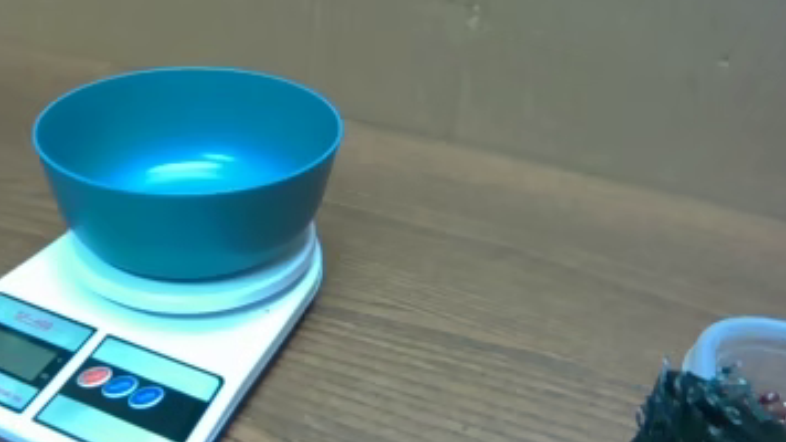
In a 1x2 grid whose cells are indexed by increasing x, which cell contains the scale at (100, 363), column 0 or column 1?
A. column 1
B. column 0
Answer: B.
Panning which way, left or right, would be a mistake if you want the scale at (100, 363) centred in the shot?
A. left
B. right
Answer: B.
